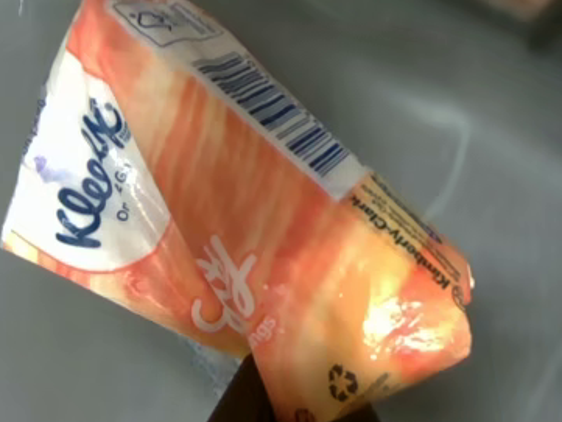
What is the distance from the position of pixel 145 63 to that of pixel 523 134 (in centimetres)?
7.0

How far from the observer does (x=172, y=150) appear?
75mm

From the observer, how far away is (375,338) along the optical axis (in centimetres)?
7.1

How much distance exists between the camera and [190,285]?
7.6cm

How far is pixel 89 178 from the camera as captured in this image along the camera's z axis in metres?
0.08

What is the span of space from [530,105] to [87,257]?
3.25 inches

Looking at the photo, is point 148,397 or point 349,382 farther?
point 148,397

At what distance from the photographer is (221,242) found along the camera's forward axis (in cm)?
7.4

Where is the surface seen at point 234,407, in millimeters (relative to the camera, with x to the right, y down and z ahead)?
(-7, 28, 73)

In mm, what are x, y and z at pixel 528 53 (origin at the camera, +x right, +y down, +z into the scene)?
(44, -28, 87)

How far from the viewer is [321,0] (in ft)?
0.32

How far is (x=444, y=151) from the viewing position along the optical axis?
98 mm

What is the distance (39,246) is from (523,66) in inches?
3.52

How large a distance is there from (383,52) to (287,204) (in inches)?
1.70

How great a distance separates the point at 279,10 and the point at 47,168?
53 millimetres

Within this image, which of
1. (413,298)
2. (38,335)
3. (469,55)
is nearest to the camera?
(413,298)

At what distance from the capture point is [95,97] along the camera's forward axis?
77mm

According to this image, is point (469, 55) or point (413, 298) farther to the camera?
point (469, 55)

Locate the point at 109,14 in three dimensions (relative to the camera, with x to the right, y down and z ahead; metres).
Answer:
(-0.026, -0.030, 0.078)

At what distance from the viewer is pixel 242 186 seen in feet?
0.24

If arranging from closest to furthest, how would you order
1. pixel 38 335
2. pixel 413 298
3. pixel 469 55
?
pixel 413 298, pixel 469 55, pixel 38 335

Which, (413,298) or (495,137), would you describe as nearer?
(413,298)
